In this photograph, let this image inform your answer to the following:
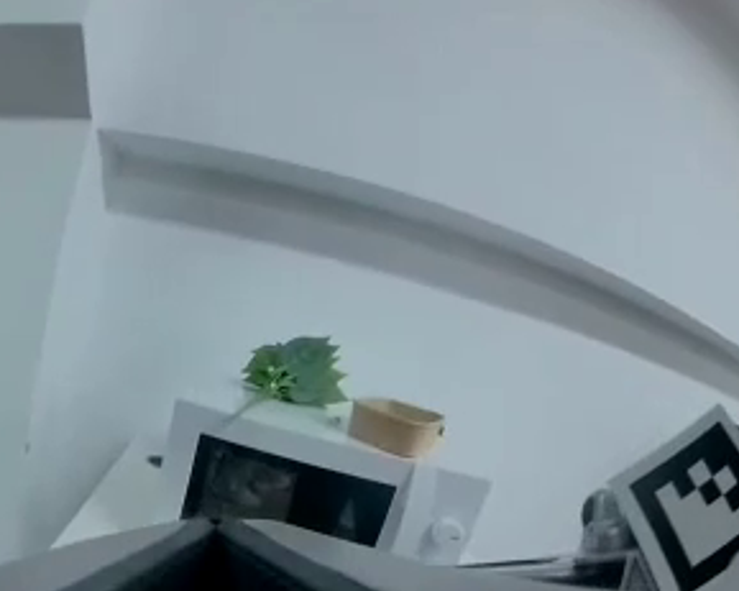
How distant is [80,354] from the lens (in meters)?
0.759

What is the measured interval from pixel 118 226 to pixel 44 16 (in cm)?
50.8

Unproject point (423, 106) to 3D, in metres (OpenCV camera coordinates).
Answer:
(0.143, -0.436, 0.913)

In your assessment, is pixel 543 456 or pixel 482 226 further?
pixel 543 456

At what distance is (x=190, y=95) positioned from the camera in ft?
2.426

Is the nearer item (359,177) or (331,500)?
(331,500)

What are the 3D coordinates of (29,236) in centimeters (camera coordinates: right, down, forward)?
(-67.5, -14.5, 58.2)

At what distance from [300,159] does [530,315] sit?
78.0cm

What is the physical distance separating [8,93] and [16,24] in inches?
6.60

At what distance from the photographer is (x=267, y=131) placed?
789 millimetres

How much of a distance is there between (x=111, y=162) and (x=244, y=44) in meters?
0.424

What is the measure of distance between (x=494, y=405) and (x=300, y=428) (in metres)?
0.795

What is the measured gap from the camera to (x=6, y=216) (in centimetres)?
56.5

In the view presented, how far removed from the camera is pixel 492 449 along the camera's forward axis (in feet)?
3.683

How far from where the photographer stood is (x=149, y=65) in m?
0.713

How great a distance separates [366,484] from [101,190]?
33.05 inches

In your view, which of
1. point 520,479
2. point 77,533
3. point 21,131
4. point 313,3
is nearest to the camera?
point 77,533

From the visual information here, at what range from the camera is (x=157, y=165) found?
84.6 cm

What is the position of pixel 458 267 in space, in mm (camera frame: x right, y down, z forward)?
(239, -75, 1097)

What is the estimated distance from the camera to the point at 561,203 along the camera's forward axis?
1.031 meters

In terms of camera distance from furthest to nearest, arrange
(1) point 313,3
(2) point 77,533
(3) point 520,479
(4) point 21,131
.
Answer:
(3) point 520,479, (1) point 313,3, (4) point 21,131, (2) point 77,533

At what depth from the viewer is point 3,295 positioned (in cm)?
55.5

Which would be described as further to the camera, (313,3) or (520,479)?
(520,479)
